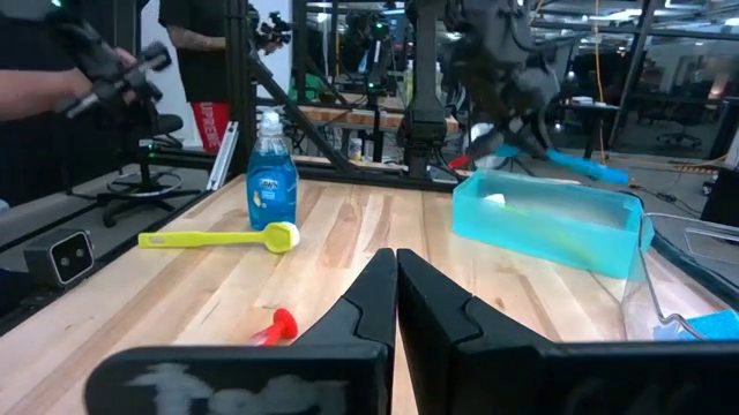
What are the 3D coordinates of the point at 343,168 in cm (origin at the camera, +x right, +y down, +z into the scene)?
(-5.0, -8.1, 79.3)

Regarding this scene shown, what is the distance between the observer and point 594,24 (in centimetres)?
381.9

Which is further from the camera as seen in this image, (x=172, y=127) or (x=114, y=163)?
(x=114, y=163)

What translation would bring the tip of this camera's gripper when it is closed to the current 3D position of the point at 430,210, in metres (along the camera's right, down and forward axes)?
(0.100, -0.013, 0.556)

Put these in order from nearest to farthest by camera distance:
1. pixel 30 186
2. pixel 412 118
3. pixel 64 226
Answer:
1. pixel 412 118
2. pixel 64 226
3. pixel 30 186

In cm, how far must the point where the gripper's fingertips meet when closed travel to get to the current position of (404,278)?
2.1

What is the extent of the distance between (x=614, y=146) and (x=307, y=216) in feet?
15.909

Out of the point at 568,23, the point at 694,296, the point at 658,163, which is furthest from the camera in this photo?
the point at 658,163

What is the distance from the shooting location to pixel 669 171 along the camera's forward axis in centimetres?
428.0

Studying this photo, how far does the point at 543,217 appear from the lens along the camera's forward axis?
1.652 feet

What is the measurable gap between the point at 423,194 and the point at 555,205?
0.239m

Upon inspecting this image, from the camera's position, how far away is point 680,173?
13.764 feet

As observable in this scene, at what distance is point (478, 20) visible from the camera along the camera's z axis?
1.606 ft

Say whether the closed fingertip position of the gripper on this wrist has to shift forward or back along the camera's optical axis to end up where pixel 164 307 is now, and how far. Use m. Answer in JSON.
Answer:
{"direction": "forward", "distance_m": 0.256}

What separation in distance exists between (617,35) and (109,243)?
16.228 ft

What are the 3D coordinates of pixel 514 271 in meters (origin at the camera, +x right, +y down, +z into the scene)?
(0.189, 0.083, 0.482)

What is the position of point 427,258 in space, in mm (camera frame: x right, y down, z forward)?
(80, 68, 500)

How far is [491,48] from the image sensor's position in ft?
1.480

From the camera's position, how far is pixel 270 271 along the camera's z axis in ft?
1.447

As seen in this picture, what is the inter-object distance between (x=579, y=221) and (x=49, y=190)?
3.542 metres

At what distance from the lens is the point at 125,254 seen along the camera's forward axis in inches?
17.77

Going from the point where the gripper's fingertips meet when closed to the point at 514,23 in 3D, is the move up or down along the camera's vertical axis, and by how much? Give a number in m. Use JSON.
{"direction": "up", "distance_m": 0.239}

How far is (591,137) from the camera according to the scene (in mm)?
4248

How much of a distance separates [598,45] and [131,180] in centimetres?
468.4

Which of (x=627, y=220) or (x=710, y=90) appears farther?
(x=710, y=90)

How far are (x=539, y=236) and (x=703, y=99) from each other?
5.165m

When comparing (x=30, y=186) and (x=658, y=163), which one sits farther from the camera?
(x=658, y=163)
